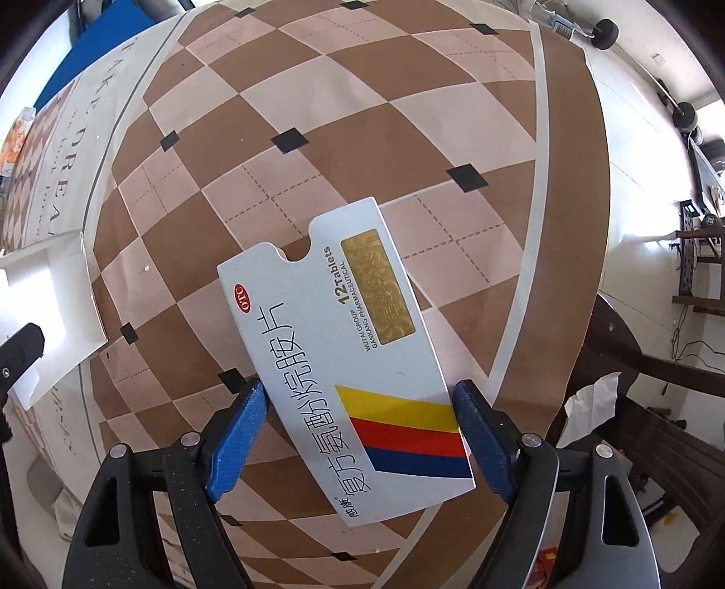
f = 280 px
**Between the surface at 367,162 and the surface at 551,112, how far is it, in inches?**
It comes to 4.6in.

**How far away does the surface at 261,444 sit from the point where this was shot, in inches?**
Looks like 5.2in.

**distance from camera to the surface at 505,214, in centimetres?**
Around 11.6cm.

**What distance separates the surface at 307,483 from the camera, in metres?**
0.137m or so.

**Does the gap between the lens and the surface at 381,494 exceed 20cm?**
No.

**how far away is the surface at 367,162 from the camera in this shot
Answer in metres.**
About 0.118m.

